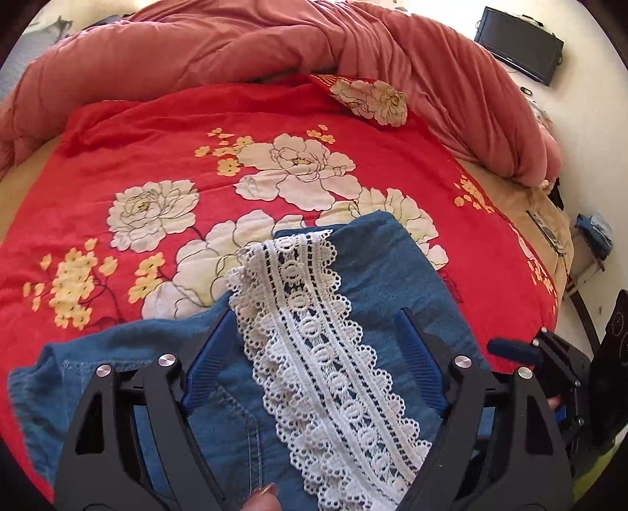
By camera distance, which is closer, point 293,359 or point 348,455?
point 348,455

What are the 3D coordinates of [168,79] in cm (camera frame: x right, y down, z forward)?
(-27.2, -32.2, 30.6)

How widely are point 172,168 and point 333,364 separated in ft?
0.932

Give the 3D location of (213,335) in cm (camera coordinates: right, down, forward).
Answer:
(-4.0, 3.4, 8.8)

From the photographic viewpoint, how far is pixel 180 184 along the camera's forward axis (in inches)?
9.48

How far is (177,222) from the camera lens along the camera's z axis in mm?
208

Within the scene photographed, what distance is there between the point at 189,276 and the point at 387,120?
0.440 m

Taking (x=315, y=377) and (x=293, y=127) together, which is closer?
(x=315, y=377)

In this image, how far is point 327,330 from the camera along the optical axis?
0.148 m

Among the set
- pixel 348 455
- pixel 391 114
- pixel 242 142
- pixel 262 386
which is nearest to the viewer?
pixel 348 455

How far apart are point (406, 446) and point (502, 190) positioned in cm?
61.6

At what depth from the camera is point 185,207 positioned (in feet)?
0.727

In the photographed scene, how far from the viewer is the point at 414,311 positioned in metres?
0.170

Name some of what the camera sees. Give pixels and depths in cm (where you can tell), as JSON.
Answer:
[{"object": "dark screen", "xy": [518, 43]}, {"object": "red floral bedspread", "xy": [156, 157], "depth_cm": 26.6}, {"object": "bunched salmon-pink duvet", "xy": [274, 51], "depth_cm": 34.4}]

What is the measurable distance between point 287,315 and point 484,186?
0.522m

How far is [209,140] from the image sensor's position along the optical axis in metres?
0.310

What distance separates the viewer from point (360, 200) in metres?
0.277

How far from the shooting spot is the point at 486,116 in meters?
0.382
